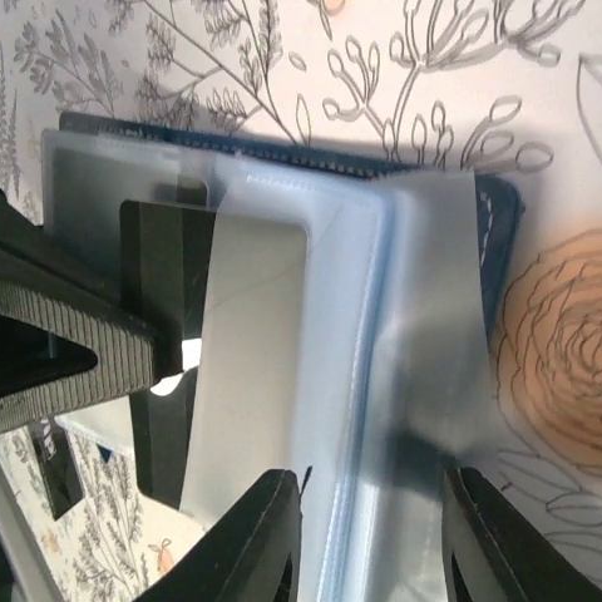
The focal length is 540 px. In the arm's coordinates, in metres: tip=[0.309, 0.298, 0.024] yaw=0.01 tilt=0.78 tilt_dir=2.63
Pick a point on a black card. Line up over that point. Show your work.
Black card: pixel (153, 439)
Going straight down, the gripper lands at: (390, 490)
Gap right in the picture ≈ -0.082 m
Gap up in the picture ≈ -0.007 m (measured parallel to the ground, though from here the point appears above the landing spot)
Picture right, in the arm's axes = (cos(yaw), sin(yaw)) = (cos(0.01), sin(0.01)) = (1.000, 0.010)
Picture up, in the arm's axes = (-sin(yaw), cos(yaw)) = (-0.010, 1.000)
Move = gap right * picture right + gap up * picture up = -0.082 * (1.000, 0.010) + (-0.007) * (-0.010, 1.000) = (-0.082, -0.008) m
Goal = tip + move = (0.309, 0.298) + (-0.082, -0.008) = (0.227, 0.290) m
Length of the move = sqrt((-0.082)^2 + (-0.008)^2) = 0.082 m
Lined up already (within 0.02 m)? 0.082 >= 0.02, so no
